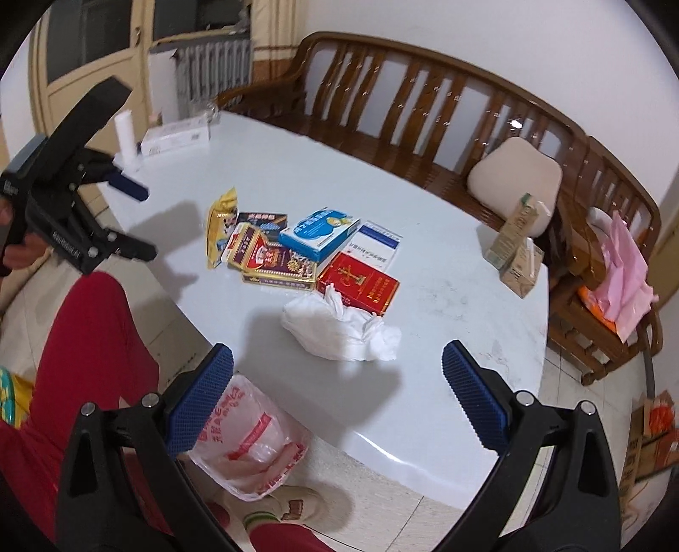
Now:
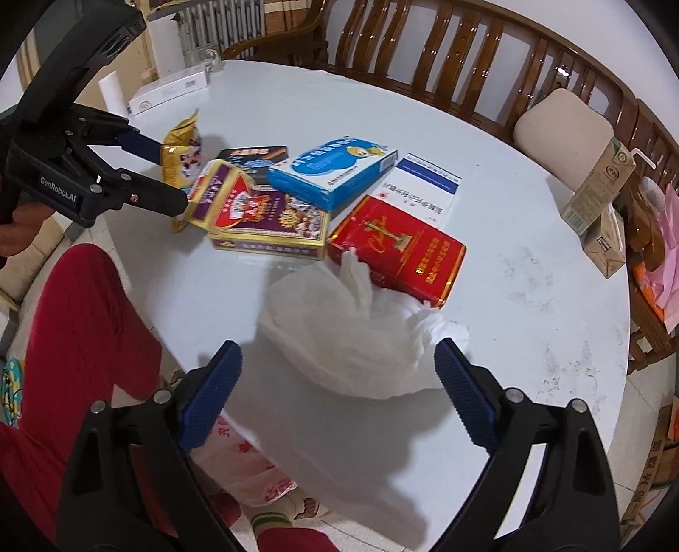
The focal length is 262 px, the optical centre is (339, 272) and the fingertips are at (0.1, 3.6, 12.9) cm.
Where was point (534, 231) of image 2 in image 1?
[457, 269]
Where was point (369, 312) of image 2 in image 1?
[342, 318]
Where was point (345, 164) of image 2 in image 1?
[326, 232]
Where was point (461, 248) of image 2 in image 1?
[396, 283]
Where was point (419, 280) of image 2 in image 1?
[369, 301]
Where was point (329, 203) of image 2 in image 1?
[318, 257]
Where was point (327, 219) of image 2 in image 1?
[316, 266]
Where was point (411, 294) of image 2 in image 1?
[364, 309]
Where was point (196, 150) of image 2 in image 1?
[234, 216]
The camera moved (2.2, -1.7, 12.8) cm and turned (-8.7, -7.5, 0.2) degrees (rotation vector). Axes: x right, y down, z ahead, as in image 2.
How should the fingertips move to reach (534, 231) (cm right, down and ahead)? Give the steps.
Same point in image 1: (457, 269)
Lens distortion: too large to triangulate
Depth ≈ 22.0 cm
Right of the camera ≈ 20.9 cm
Down from the camera ≈ -4.4 cm
Offset = (right, down, depth) - fingertips = (20.9, -4.4, 22.0) - (0.1, 3.6, 12.9) = (20.8, -8.0, 9.1) cm
Is that point where the fingertips would close? no
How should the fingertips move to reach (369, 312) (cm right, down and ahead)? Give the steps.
Same point in image 1: (342, 318)
Lens distortion: small
Without the rotation = (342, 318) rotated by (8.7, 7.5, -0.2) degrees = (376, 278)
Disparity in y = 278 - 312 = -34 px
Pixels from centre = 278 - 272 = 6 px
Depth = (focal length · move down - pixels from centre · move ahead) / disparity = (262 · (-1.7) - 6 · 12.8) / (-34) = (-445.4 - 76.8) / (-34) = -522.2 / (-34) = 15.4 cm
Right of the camera = (x - centre x) · depth / focal length = (369 - 339) · 15.4 / 262 = 1.8 cm
Down from the camera = (y - centre y) · depth / focal length = (312 - 272) · 15.4 / 262 = 2.4 cm
Offset = (right, down, depth) - fingertips = (1.8, 2.4, 15.4) - (0.1, 3.6, 12.9) = (1.7, -1.2, 2.5) cm
Is that point where the fingertips would close? no
